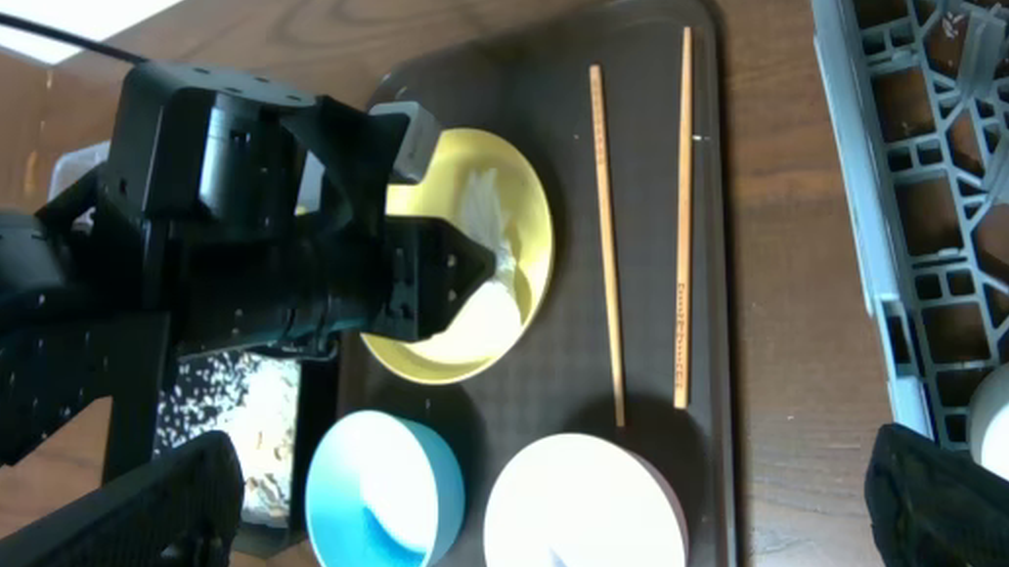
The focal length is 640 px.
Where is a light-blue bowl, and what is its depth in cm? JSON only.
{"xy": [384, 489], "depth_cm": 45.5}
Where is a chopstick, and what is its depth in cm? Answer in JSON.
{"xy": [597, 79], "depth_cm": 43.3}
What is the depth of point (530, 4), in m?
0.479
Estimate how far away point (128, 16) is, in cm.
78.8
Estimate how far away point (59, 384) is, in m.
0.222
